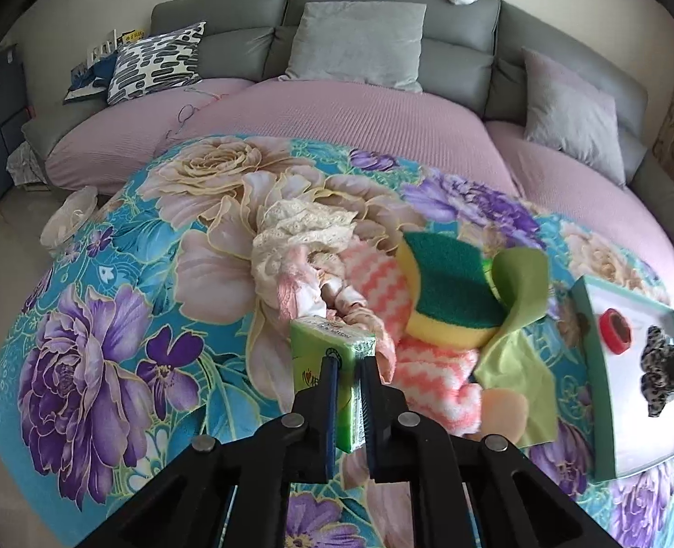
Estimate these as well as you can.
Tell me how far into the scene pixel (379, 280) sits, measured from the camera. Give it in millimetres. About 225 millimetres.
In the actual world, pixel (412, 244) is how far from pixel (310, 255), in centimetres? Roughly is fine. My estimate is 8 centimetres.
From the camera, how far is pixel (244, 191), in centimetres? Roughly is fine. Depth: 31 centimetres.
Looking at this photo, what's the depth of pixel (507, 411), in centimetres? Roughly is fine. I'd estimate 15 centimetres.
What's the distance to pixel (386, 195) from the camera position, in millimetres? It's 329 millimetres away.
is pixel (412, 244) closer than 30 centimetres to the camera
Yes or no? yes
